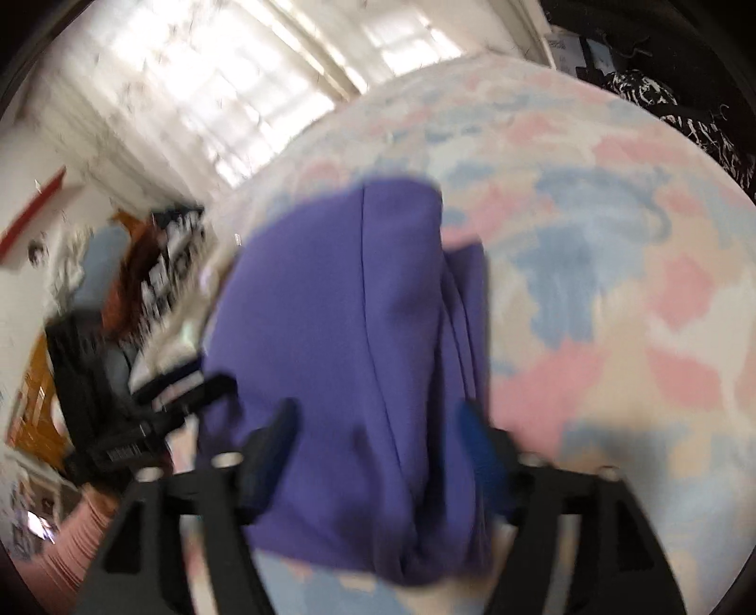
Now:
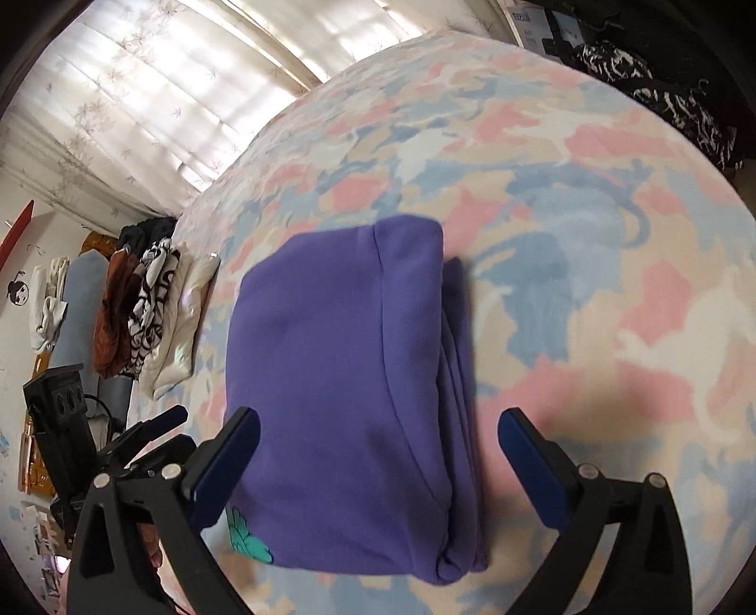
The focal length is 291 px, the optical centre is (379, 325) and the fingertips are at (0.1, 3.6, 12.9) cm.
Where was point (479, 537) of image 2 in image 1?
[483, 531]
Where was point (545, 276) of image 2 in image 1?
[570, 263]
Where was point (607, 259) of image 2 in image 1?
[630, 252]
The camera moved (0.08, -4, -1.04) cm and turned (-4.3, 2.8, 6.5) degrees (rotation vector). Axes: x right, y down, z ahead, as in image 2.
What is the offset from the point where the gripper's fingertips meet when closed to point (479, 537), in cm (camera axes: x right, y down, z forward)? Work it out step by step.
In image 1: (483, 531)
Lens distortion: too large to triangulate
Depth by eye ≈ 14.6 cm
Right of the camera ≈ 6.6 cm
Down from the camera ≈ 14.0 cm
Offset = (right, down, depth) − fingertips = (6.6, 14.0, 14.6) − (0.1, 3.6, 12.9) = (6.5, 10.4, 1.7) cm
Between the fingers? no
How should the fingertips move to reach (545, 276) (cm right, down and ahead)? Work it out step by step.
In image 1: (570, 263)
Lens distortion: too large to triangulate
Depth by eye ≈ 20.0 cm
Right of the camera ≈ 13.2 cm
Down from the camera ≈ -3.9 cm
Offset = (right, down, depth) − fingertips = (13.2, -3.9, 20.0) − (0.1, 3.6, 12.9) = (13.1, -7.5, 7.1) cm
Between the fingers? no
